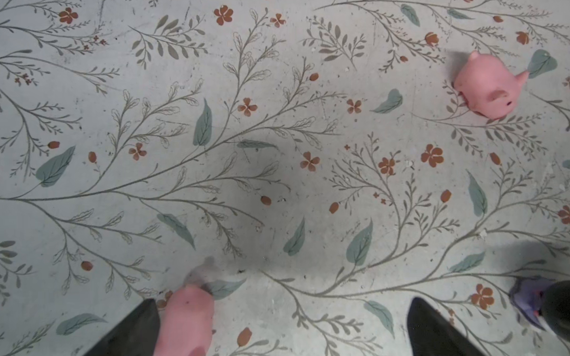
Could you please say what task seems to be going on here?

The gripper seems to be moving over the surface, perhaps to pick up one of the small objects, though the exact task isn't clear.

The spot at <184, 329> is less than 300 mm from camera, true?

Yep

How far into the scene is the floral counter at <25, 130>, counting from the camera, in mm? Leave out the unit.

197

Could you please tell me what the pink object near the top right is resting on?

It is resting on a pale surface with a floral and leaf pattern.

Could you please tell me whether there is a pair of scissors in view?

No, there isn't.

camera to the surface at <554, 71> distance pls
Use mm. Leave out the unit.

215

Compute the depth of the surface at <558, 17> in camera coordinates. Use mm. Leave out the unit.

222

